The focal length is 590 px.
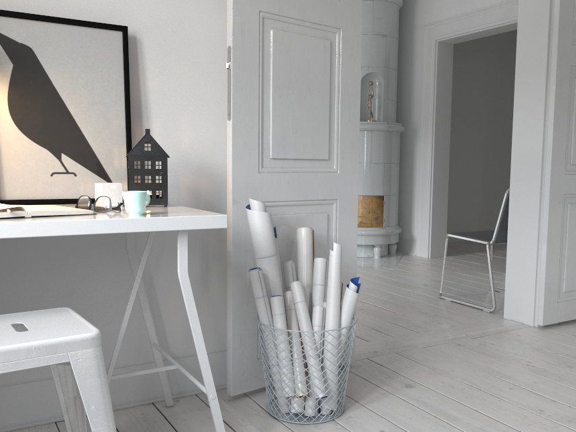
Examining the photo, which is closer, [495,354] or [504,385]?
[504,385]

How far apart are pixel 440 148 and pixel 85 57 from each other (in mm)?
4426

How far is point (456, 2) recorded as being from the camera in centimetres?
548

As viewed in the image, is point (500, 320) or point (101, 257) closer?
point (101, 257)

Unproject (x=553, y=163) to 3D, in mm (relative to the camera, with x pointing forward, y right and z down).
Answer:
(3251, 1475, -293)

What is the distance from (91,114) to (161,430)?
1110 millimetres

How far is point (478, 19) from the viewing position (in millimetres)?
5252

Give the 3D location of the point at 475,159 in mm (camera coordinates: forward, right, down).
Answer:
(7253, 2313, -701)

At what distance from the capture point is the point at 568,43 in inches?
127

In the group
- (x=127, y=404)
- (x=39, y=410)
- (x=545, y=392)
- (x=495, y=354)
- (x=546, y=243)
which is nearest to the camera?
(x=39, y=410)

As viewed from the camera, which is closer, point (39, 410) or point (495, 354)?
point (39, 410)

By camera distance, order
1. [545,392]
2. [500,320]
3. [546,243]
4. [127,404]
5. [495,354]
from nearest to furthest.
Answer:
1. [127,404]
2. [545,392]
3. [495,354]
4. [546,243]
5. [500,320]

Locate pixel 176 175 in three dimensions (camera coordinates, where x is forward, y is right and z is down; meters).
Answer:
(2.27, -0.43, -0.15)

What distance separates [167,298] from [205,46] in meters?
0.98

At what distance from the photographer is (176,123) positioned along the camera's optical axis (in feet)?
7.40

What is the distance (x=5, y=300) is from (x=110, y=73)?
2.79ft

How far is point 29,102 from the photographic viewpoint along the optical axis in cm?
195

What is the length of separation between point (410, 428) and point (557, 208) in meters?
1.83

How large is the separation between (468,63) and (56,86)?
237 inches

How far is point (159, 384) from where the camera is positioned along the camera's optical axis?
90.7 inches

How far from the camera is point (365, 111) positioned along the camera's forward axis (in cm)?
586

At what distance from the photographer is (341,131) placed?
99.9 inches

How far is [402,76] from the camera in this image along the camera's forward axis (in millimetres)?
6171
